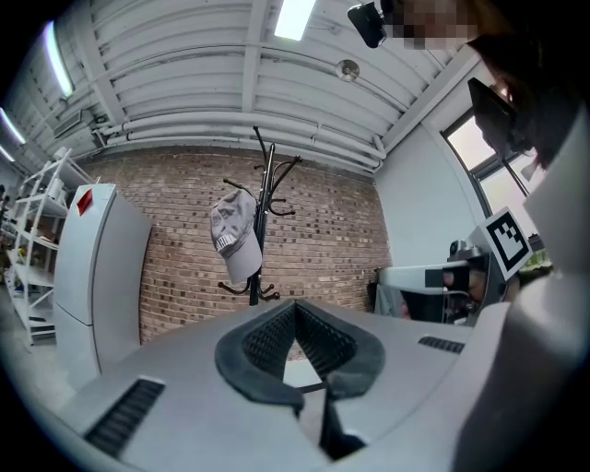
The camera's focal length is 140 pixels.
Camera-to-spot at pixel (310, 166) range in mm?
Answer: Close to 1622 millimeters.
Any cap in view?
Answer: yes
